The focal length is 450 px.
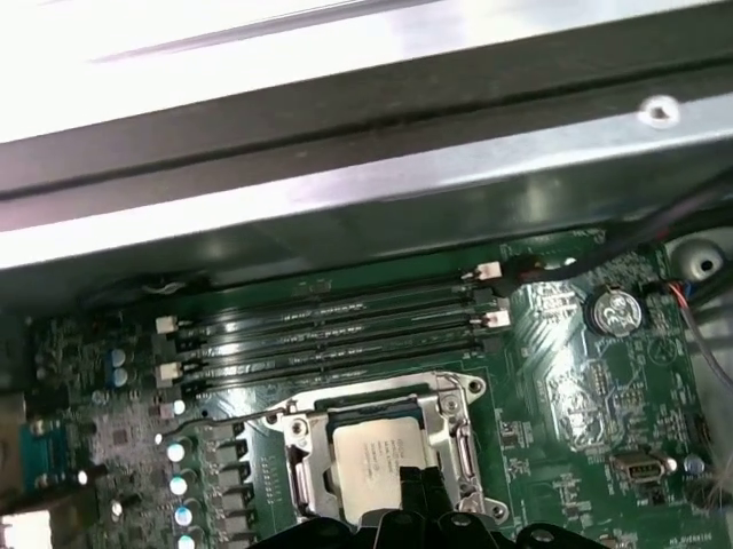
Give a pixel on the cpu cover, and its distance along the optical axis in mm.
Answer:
(457,432), 198 mm

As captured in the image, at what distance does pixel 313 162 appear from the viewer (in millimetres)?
64

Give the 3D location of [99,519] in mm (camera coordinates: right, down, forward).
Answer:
(-126, 113, 211)

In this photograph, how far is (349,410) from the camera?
0.20m

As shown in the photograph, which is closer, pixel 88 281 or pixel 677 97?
pixel 677 97

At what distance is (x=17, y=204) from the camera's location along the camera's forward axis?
2.61 inches

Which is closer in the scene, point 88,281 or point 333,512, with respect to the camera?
point 88,281

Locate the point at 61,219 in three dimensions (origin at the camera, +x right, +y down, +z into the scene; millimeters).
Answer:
(-45, -9, 66)

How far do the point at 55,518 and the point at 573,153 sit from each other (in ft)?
0.77

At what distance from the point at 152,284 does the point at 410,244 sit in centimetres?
11.1

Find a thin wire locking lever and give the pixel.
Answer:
(226, 420)

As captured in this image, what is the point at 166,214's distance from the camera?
0.07 m

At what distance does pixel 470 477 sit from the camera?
0.20 metres

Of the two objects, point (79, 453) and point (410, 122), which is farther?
point (79, 453)

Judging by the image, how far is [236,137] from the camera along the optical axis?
2.51 inches

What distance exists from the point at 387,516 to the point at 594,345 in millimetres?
144

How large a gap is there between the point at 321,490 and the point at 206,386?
70mm

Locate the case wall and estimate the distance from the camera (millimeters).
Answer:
(345, 172), 64 millimeters

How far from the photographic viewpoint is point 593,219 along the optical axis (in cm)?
19.7

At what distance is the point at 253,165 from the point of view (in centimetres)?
6.5
